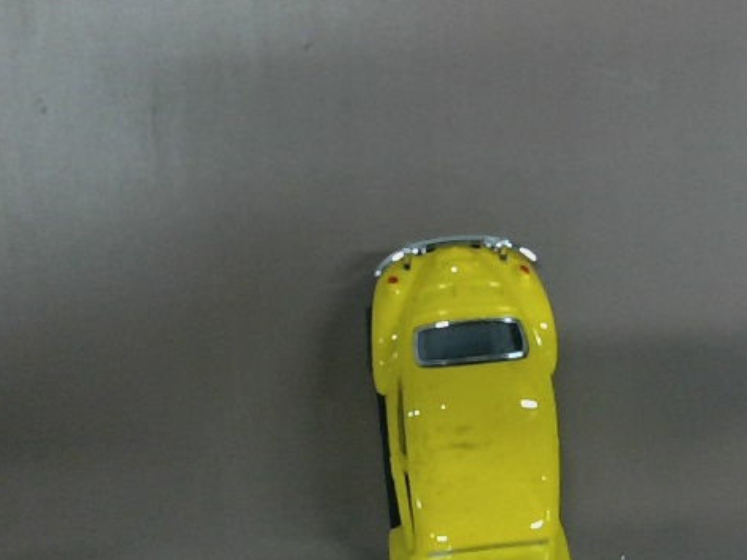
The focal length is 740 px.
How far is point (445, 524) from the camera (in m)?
0.175
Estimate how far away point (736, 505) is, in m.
0.216
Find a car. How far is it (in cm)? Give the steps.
Position in the image: (464, 338)
Opposite edges: (385, 448), (557, 433)
Size in the image = √((557 - 385)² + (448 - 433)²) = 173 px
Real size ≈ 4.2 cm
Depth = focal length · real size / size in the image = 740 · 4.2 / 173 = 18.0 cm
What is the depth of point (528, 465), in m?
0.174
